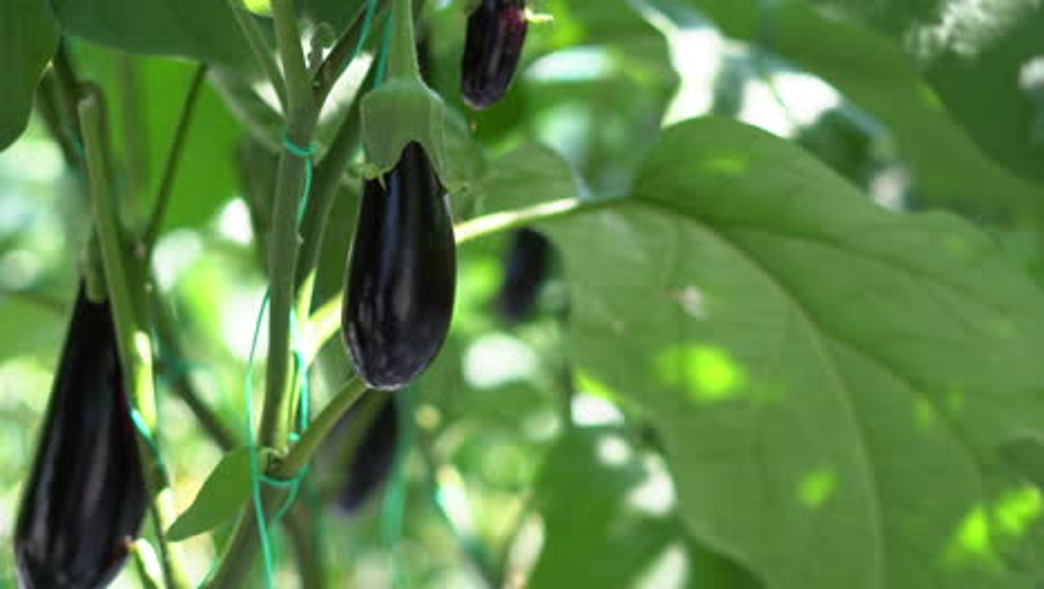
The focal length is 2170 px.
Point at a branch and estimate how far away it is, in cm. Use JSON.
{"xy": [172, 161], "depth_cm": 151.8}
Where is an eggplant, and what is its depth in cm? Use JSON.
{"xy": [400, 275], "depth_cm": 121.1}
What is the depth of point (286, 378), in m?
1.342
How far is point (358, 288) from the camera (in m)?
1.220
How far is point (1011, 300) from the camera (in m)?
1.680
